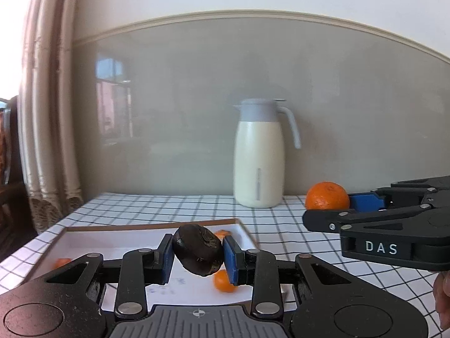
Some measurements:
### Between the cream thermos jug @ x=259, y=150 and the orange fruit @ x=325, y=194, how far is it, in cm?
37.3 centimeters.

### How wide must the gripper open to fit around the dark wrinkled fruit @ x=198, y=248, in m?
0.034 meters.

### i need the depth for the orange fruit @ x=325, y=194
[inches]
7.0 inches.

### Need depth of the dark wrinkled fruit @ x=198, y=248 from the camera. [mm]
131 millimeters.

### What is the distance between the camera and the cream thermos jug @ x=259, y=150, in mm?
540 millimeters.

